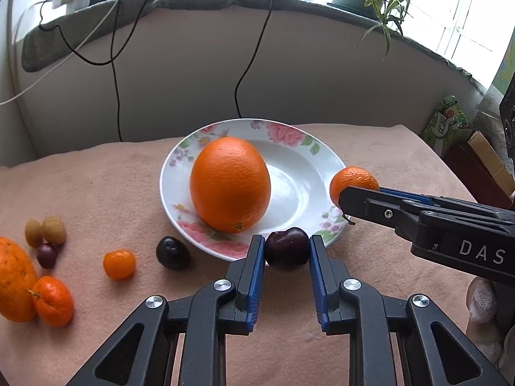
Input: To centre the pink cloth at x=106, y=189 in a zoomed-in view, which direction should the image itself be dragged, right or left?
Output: right
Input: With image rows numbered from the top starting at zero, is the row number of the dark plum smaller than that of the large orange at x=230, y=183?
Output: no
